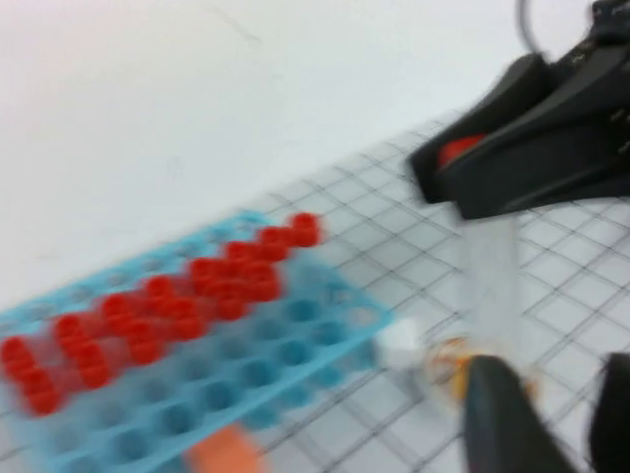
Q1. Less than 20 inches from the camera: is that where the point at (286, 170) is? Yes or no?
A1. No.

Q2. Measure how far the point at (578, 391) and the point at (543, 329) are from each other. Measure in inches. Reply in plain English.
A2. Straight-line distance, the point at (578, 391) to the point at (543, 329): 3.1 inches.

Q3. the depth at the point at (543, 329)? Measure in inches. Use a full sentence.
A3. The point at (543, 329) is at a depth of 22.0 inches.

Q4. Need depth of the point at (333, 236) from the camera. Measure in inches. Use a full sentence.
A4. From the viewpoint of this photo, the point at (333, 236) is 27.6 inches away.

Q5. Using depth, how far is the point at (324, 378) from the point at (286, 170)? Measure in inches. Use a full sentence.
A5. The actual distance between the point at (324, 378) and the point at (286, 170) is close to 12.6 inches.

